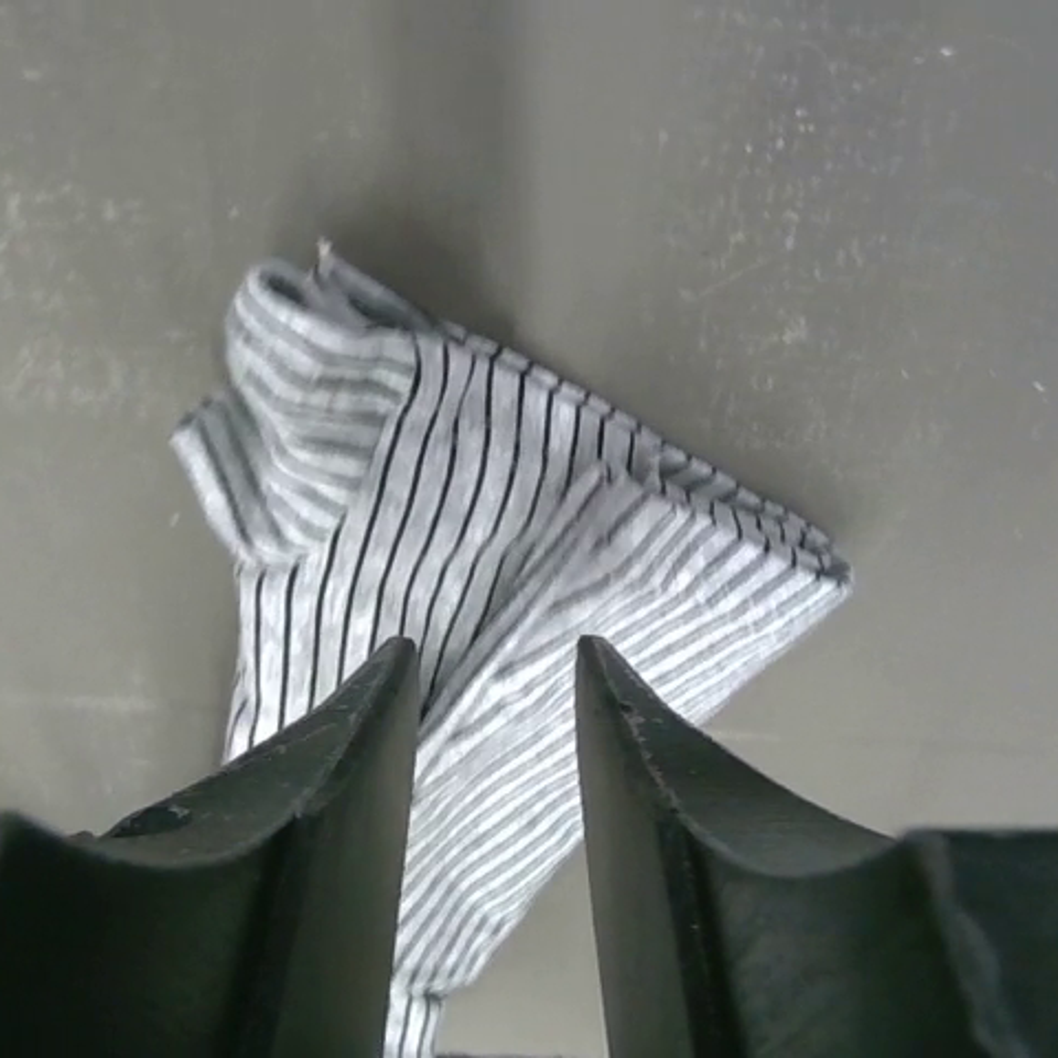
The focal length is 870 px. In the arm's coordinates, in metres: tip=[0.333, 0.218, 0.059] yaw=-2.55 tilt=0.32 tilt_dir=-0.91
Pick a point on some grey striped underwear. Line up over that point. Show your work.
Grey striped underwear: at (397, 479)
Where the gripper would land: (503, 539)
Error right in the image ≈ -0.021 m
Error up in the image ≈ 0.014 m
Image right, in the arm's axes = (cos(yaw), sin(yaw)) = (cos(-2.55), sin(-2.55)) = (-0.830, -0.558)
Image up, in the arm's axes = (-sin(yaw), cos(yaw)) = (0.558, -0.830)
Move = error right × image right + error up × image up = -0.021 × (-0.830, -0.558) + 0.014 × (0.558, -0.830) = (0.025, 0.000) m
Target = tip + move = (0.333, 0.218) + (0.025, 0.000) = (0.358, 0.218) m
Distance to move = √(0.025² + 0.000²) = 0.025 m
Lined up before the move (within 0.02 m)? 0.025 ≥ 0.02, so no
